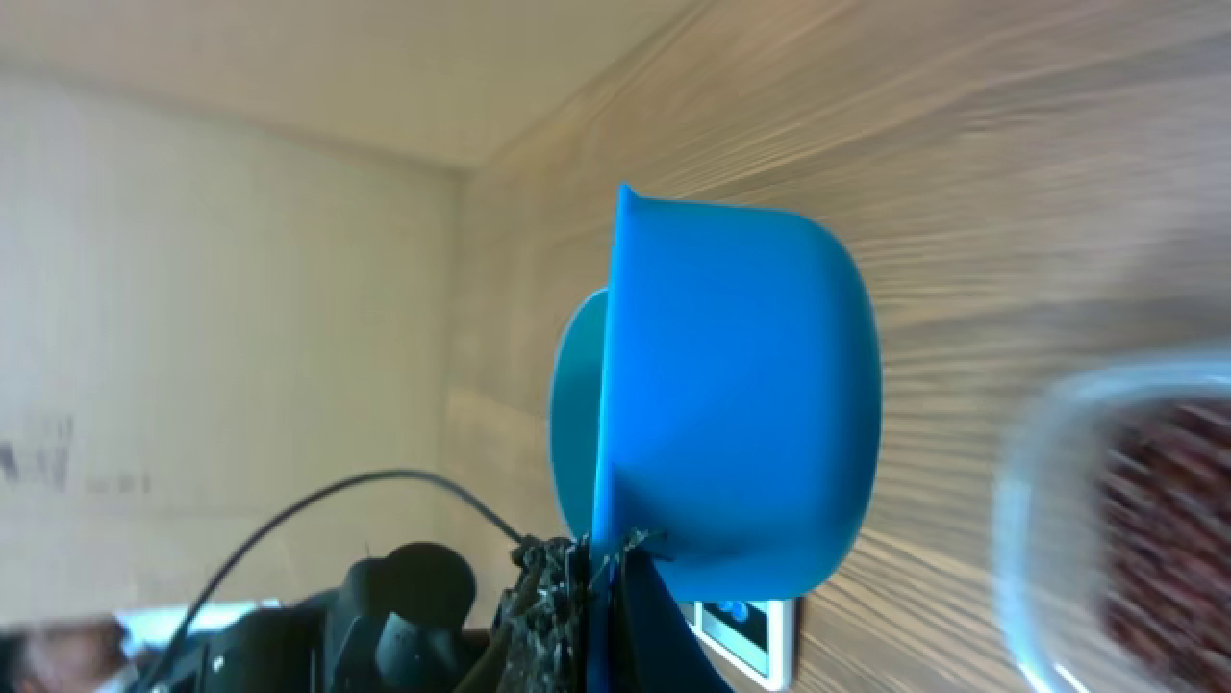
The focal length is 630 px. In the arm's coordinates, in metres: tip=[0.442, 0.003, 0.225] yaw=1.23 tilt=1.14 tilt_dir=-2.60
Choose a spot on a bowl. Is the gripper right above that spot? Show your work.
Bowl: at (1049, 536)
Going straight down, the gripper lands at: (700, 563)
Gap right in the image ≈ -0.018 m, ignoring height (the point only appears right of the landing spot because of the viewpoint)
Gap up in the image ≈ -0.005 m, ignoring height (the point only appears above the landing spot because of the viewpoint)
Image right, in the arm's axes = (cos(yaw), sin(yaw)) = (cos(1.23), sin(1.23)) = (0.334, 0.942)
Image up, in the arm's axes = (-sin(yaw), cos(yaw)) = (-0.942, 0.334)
Move = gap right × image right + gap up × image up = -0.018 × (0.334, 0.942) + (-0.005) × (-0.942, 0.334) = (-0.001, -0.019) m
Target = tip + move = (0.442, 0.003) + (-0.001, -0.019) = (0.441, -0.016) m
Length of the move = √((-0.001)² + (-0.019)²) = 0.019 m
Lined up (within 0.02 m)? 0.019 < 0.02, so yes
